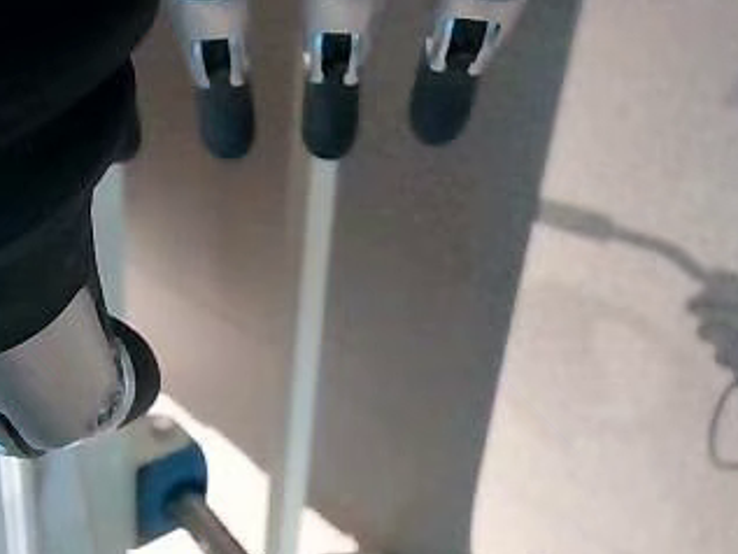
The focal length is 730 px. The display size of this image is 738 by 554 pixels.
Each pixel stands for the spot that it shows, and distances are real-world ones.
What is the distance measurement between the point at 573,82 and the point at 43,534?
0.52m

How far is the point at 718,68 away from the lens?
561 millimetres

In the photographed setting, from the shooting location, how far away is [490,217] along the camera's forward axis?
71.6 centimetres

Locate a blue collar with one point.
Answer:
[164, 483]

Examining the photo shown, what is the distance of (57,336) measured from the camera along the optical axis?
154mm

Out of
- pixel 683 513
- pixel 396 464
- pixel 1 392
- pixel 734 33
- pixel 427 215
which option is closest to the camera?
pixel 1 392

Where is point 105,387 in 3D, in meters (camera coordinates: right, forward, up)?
(-0.071, 0.190, -0.030)

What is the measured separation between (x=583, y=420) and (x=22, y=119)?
0.69 meters

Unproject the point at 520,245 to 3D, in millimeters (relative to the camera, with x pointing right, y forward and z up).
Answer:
(136, 703, 27)

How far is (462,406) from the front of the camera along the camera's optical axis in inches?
31.34

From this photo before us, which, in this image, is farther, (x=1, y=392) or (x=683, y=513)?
(x=683, y=513)

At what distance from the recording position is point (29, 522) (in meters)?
0.29

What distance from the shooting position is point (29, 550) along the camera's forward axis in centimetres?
29.4

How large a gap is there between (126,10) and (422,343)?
75.5cm

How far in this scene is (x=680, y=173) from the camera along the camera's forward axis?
595 mm

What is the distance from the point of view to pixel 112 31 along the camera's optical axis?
0.07 meters

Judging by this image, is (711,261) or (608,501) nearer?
(711,261)

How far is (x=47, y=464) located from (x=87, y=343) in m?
0.15
